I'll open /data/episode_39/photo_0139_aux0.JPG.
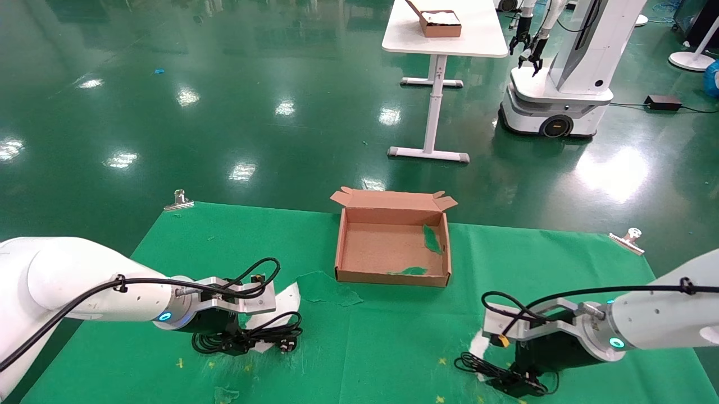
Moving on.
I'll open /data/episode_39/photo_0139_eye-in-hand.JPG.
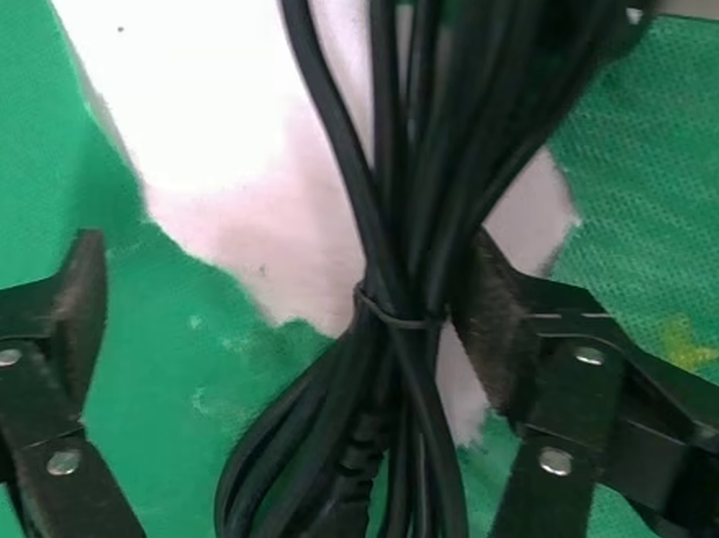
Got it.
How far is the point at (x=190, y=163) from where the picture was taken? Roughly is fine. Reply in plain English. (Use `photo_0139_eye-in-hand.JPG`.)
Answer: Depth: 18 centimetres.
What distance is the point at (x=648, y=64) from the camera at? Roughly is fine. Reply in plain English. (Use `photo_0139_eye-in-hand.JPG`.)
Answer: Roughly 16 centimetres from the viewpoint.
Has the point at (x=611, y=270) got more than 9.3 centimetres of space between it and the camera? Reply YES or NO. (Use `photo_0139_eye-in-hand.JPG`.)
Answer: YES
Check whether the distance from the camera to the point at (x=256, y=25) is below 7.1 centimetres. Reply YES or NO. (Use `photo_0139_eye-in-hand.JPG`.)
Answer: NO
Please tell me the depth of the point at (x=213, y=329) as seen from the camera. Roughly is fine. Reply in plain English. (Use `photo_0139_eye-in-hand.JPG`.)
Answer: 19 centimetres, roughly.
